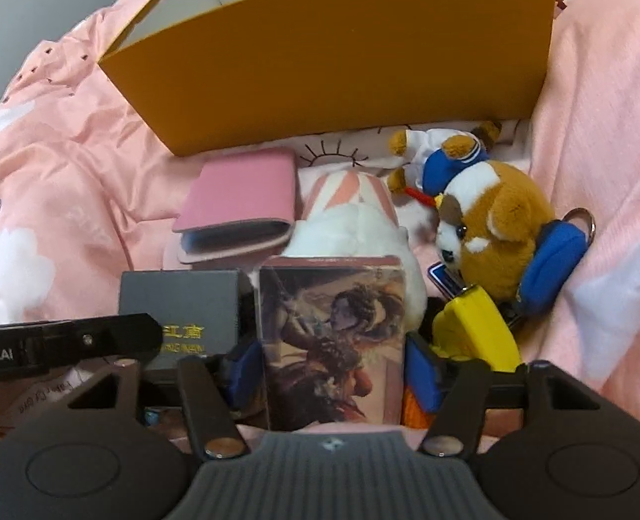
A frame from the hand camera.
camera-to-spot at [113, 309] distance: 23.7 cm
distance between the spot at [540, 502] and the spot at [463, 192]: 14.8 cm
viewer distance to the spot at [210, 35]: 19.0 cm
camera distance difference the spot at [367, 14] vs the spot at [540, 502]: 13.0 cm
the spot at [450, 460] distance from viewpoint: 5.3 cm
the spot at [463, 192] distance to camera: 16.6 cm
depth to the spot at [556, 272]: 14.6 cm
